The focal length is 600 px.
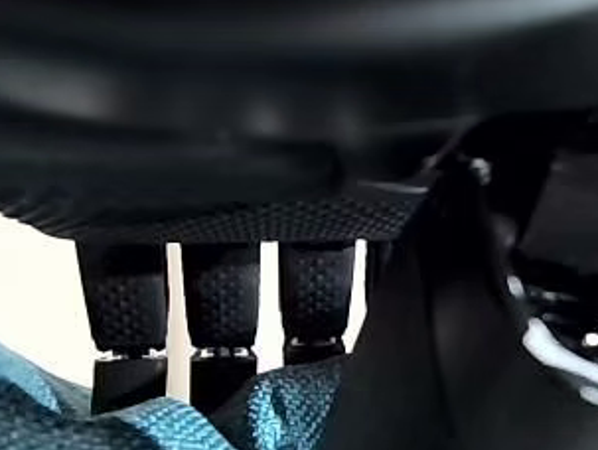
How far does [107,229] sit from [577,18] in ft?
0.247

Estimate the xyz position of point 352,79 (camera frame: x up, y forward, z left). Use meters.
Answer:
(0.016, 0.071, -0.006)

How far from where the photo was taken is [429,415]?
0.077 meters

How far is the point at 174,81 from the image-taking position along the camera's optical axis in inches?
2.80

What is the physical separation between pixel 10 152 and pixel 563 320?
0.075m

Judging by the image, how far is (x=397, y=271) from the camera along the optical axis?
0.086 meters

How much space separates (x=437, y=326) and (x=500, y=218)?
0.017 metres

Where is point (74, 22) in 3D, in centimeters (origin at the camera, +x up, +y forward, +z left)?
(2.1, 6.6, 2.4)

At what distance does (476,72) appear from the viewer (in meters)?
0.070

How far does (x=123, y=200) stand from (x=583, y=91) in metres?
0.063

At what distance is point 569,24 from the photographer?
0.066 meters

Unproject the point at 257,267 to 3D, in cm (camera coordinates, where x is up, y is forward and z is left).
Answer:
(-1.1, 14.6, 1.0)

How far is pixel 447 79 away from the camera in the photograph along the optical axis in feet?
0.231

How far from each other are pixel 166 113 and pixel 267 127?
1.2cm

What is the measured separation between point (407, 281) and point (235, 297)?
0.074 m

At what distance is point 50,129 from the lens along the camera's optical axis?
0.248ft

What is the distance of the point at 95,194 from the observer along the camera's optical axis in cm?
8.9

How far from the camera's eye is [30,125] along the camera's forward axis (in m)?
0.075
